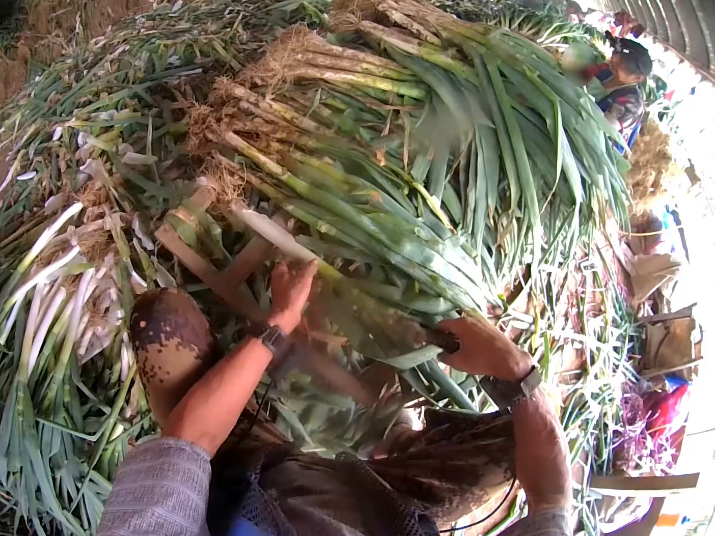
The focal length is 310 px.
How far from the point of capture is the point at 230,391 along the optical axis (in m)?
0.355

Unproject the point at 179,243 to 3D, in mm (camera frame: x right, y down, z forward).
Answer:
(-350, -50, 545)

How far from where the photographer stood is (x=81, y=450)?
0.402m

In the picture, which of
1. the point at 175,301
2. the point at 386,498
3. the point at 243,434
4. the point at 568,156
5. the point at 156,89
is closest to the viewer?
the point at 386,498

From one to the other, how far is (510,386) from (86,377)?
0.988 metres

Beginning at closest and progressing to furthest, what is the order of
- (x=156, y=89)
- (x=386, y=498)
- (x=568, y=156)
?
(x=386, y=498) < (x=568, y=156) < (x=156, y=89)

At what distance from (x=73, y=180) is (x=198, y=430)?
937 mm

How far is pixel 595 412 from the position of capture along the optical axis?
3.088ft

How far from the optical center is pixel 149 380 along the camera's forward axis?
334mm

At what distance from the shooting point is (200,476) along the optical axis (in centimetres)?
22.7

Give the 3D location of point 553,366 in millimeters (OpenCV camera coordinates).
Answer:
(794, 382, 1028)

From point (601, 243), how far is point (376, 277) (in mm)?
1828

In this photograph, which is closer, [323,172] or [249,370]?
[249,370]

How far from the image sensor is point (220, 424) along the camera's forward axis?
1.069 feet

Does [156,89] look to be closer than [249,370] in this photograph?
No

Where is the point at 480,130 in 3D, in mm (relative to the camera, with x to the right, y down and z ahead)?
(246, -268, 538)

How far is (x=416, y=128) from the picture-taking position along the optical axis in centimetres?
59.6

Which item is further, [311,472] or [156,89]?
[156,89]

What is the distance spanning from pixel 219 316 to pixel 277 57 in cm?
66.4

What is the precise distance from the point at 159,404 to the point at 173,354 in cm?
8.0

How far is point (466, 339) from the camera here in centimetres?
41.0

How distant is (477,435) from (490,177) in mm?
486

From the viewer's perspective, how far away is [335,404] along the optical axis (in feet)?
2.634
